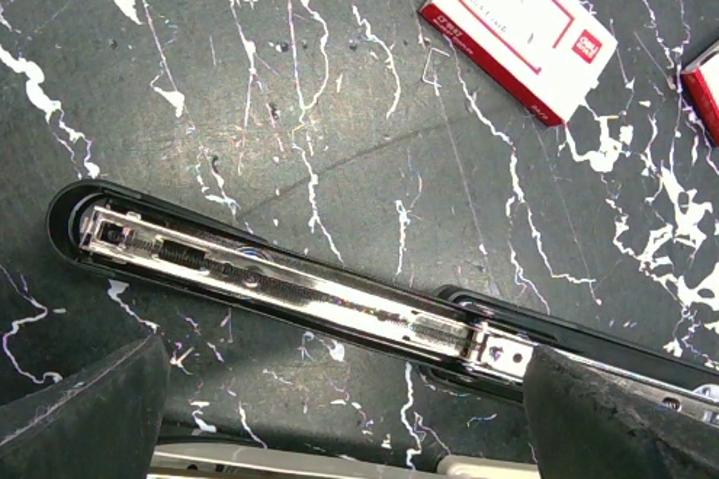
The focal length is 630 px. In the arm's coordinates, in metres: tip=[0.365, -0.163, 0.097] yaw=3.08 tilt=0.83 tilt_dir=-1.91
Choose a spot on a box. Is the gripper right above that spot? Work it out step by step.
Box: at (500, 7)
Where the gripper would land: (293, 319)
Error right in the image ≈ 0.078 m
Error up in the image ≈ 0.108 m
Image right, in the arm's axes = (cos(yaw), sin(yaw)) = (cos(3.08), sin(3.08)) = (-0.998, 0.062)
Image up, in the arm's axes = (-sin(yaw), cos(yaw)) = (-0.062, -0.998)
Move = error right × image right + error up × image up = 0.078 × (-0.998, 0.062) + 0.108 × (-0.062, -0.998) = (-0.085, -0.103) m
Target = tip + move = (0.365, -0.163) + (-0.085, -0.103) = (0.280, -0.266) m
Distance to move = √((-0.085)² + (-0.103)²) = 0.134 m
Lined up (within 0.02 m)? 0.134 ≥ 0.02, so no
